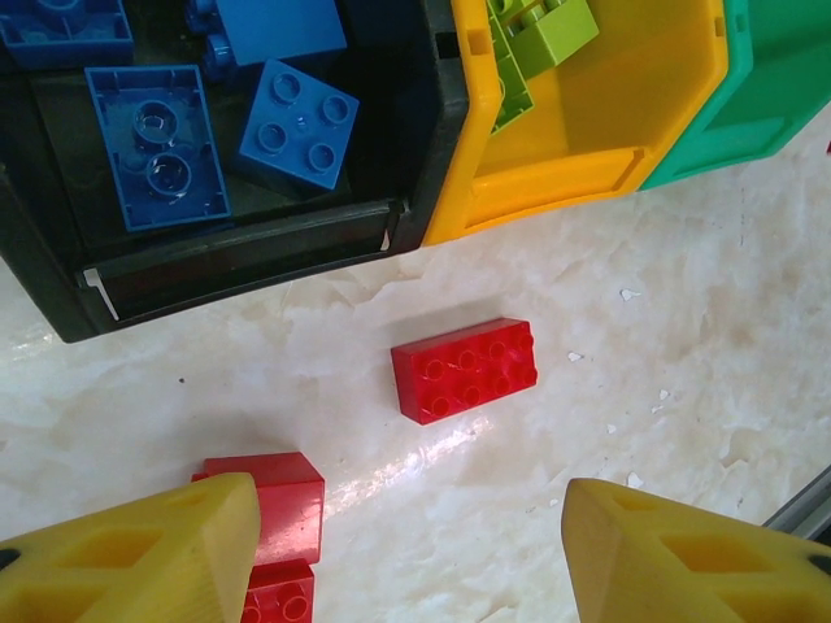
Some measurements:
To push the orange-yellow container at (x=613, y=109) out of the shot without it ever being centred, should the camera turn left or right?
left
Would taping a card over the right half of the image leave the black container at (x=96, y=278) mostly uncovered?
yes
